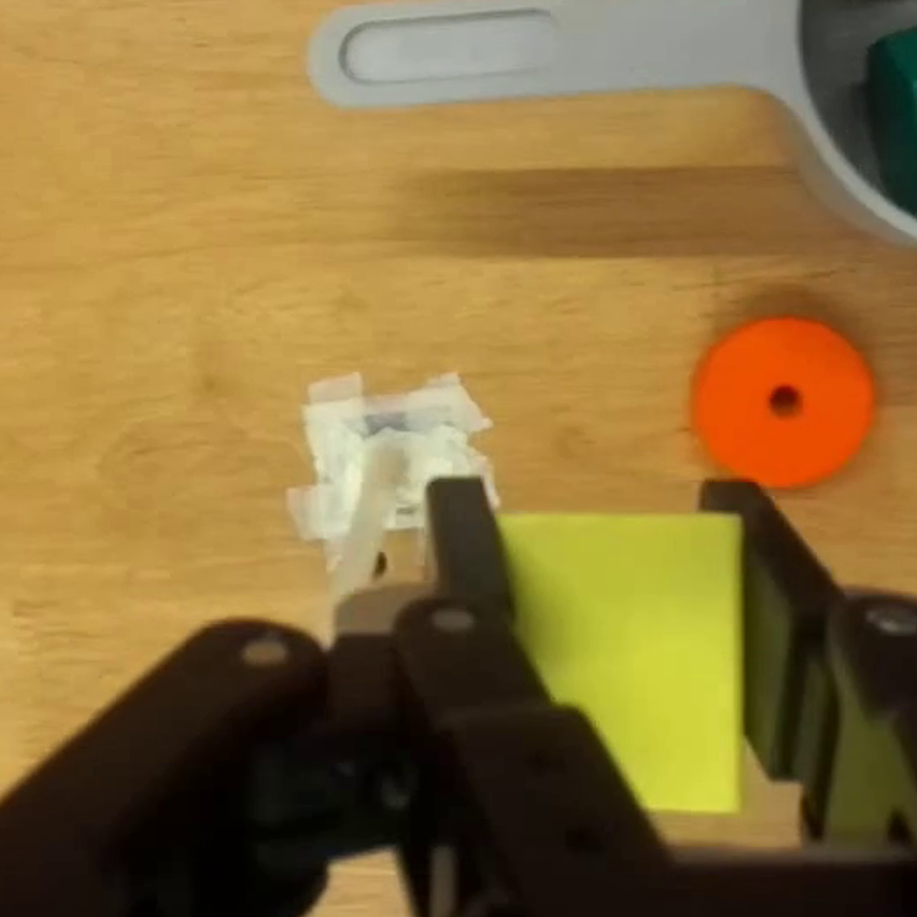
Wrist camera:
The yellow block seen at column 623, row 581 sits 15.0 cm from the camera.
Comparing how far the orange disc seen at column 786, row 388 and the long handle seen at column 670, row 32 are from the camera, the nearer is the long handle.
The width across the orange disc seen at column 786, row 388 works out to 3.7 cm.
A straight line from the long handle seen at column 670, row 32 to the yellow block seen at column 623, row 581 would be 11.8 cm long.
